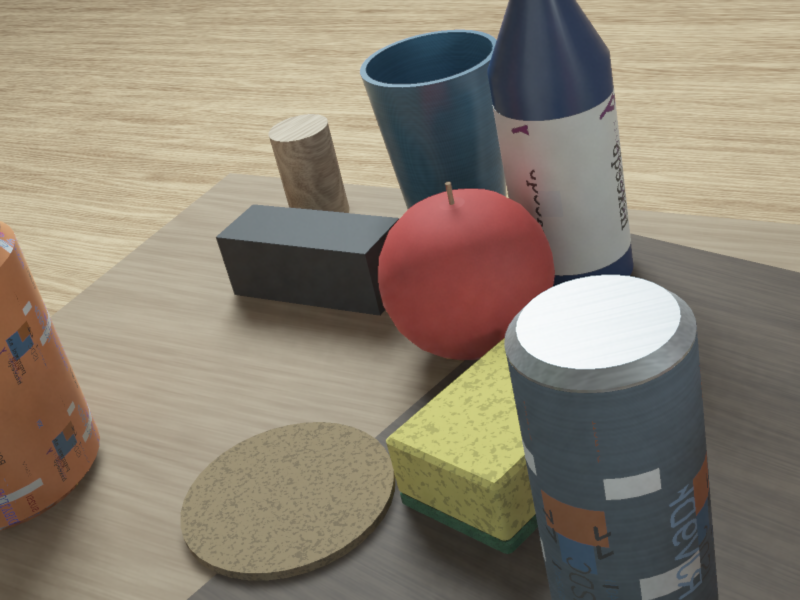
Estimate the camera's range to the cup at (437, 112). Answer in m. Tell me briefly.

The cup at (437, 112) has a depth from the camera of 0.585 metres.

If I'm looking through this camera, how far away is the cylinder at (308, 164), in m? Tell me briefly.

From the viewpoint of this photo, the cylinder at (308, 164) is 0.676 metres away.

How far is the coaster at (287, 501) from me, looking through this camera, in m? Tell me briefly.

Relative to the camera, the coaster at (287, 501) sits at a depth of 0.491 metres.

